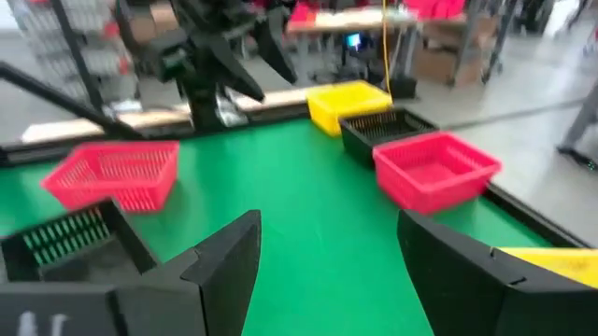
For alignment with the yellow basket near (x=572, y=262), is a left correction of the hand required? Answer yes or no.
No
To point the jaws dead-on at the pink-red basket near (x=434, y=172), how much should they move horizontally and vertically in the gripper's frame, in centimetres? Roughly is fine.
21 cm to the right, 12 cm down
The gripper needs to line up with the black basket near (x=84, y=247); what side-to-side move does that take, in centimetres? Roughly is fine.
27 cm to the left
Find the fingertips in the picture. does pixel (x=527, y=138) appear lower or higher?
Higher
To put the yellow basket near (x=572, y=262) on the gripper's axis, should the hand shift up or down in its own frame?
Down
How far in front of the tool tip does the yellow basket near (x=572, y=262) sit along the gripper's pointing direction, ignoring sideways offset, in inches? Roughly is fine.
Approx. 6 in
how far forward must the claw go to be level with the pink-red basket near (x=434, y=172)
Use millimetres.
Approx. 366 mm
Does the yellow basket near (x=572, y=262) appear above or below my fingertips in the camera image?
Below
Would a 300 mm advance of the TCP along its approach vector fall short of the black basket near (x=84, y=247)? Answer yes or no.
No
